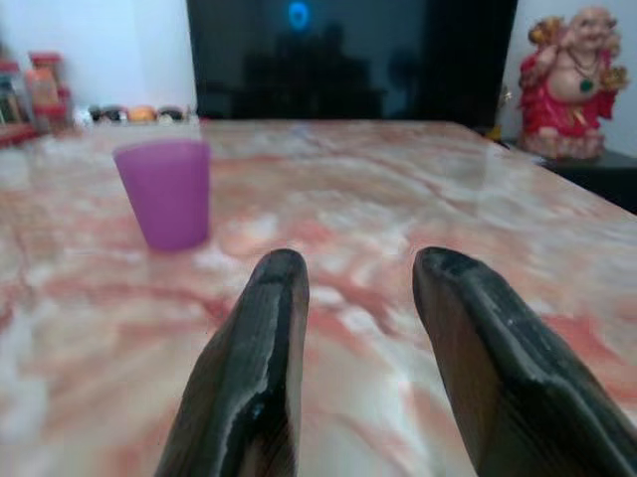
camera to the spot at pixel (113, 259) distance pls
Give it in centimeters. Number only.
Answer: 32.0
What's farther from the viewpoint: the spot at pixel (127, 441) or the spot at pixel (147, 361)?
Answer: spot at pixel (147, 361)
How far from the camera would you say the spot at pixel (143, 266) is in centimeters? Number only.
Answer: 31.1
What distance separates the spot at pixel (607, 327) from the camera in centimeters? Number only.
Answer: 25.4
